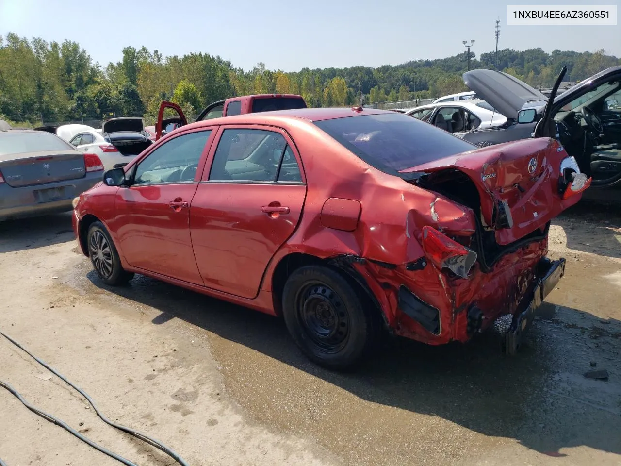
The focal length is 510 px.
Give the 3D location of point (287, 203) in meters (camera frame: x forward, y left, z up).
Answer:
(3.34, 0.15, 0.19)

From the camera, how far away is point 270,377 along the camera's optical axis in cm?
343

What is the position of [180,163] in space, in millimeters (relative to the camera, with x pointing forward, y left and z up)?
(4355, 1098, 589)

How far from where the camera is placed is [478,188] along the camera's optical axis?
9.29ft

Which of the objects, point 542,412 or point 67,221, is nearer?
point 542,412

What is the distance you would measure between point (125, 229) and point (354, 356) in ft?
8.69

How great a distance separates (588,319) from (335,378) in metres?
2.11

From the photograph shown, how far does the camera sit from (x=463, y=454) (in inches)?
101

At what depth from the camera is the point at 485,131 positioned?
24.5ft

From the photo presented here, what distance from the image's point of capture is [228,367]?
3619 mm

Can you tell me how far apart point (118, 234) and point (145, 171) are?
701mm

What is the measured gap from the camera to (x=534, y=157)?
3.25 metres

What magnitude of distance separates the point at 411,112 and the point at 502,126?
13.3ft

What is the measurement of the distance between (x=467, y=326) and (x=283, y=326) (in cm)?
174

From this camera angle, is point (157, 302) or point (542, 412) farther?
point (157, 302)

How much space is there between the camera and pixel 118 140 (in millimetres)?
12172

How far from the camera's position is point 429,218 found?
9.11 ft

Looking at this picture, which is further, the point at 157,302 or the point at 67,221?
the point at 67,221

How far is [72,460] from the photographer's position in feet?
8.98

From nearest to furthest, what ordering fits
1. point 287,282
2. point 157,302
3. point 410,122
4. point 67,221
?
point 287,282, point 410,122, point 157,302, point 67,221

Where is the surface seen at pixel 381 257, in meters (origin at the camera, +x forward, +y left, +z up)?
(2.87, -0.39, -0.13)

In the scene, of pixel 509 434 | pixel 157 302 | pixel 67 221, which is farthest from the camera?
pixel 67 221

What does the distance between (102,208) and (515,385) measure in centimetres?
392
